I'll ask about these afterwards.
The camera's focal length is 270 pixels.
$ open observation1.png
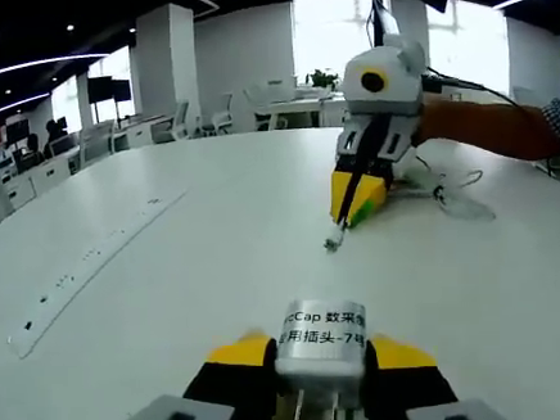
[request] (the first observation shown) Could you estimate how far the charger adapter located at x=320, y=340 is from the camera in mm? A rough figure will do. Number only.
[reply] 91
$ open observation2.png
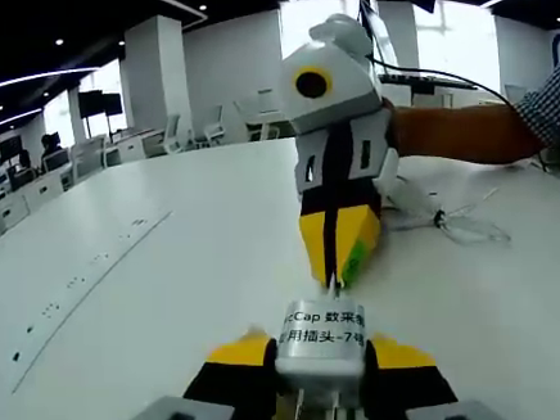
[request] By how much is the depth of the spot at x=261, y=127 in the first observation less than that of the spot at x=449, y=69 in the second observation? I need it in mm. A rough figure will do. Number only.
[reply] 899
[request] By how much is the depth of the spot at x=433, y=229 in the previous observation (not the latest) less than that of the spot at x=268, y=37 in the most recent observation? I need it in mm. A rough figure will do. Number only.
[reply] 3884
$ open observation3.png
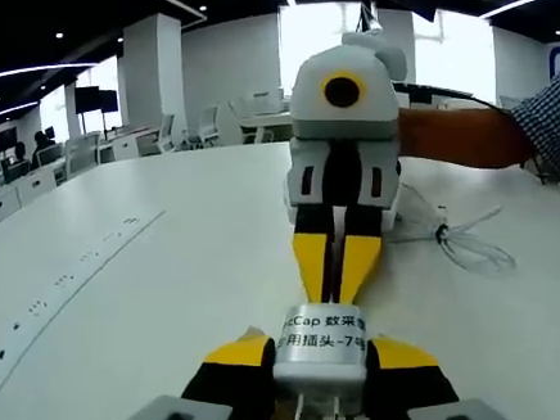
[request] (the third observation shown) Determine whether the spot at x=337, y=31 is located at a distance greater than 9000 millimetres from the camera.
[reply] No.
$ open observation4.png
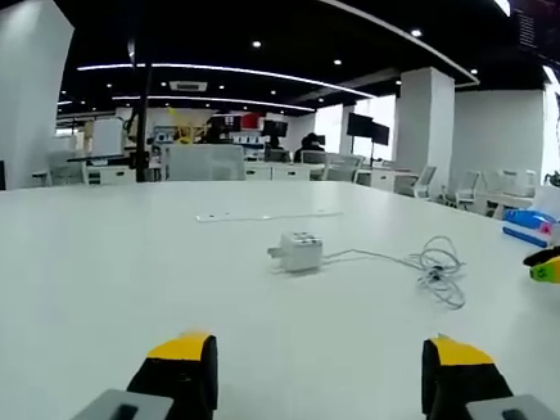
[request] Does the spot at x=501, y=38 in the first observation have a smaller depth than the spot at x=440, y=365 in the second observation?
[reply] No.
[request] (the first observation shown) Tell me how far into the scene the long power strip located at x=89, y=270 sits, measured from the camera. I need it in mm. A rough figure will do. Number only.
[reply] 220
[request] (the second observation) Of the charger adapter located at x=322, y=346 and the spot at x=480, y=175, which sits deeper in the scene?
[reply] spot at x=480, y=175
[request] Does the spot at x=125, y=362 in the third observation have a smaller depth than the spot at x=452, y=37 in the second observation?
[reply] Yes.
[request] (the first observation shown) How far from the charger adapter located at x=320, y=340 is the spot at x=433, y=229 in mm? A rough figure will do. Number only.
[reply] 175
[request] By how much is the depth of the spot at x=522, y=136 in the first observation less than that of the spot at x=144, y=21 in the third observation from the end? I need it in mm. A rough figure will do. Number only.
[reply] 2825
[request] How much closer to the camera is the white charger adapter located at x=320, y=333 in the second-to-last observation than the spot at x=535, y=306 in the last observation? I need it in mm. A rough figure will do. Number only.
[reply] 77
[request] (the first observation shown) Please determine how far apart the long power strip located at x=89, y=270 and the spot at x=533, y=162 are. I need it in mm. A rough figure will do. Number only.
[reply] 692
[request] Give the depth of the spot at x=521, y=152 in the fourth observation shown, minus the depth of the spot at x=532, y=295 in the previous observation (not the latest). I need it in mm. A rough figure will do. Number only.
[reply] 3018
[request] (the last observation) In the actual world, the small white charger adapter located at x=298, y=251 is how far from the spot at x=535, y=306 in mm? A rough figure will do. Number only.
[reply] 269
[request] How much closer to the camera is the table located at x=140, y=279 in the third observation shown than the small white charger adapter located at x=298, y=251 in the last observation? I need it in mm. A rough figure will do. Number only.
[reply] 73
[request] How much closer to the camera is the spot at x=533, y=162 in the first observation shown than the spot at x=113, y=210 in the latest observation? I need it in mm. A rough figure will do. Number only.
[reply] 190
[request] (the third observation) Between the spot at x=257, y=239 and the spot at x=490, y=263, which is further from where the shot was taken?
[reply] spot at x=257, y=239
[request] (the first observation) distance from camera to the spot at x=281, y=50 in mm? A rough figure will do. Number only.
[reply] 4198
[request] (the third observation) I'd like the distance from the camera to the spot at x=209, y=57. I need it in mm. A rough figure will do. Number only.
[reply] 4425
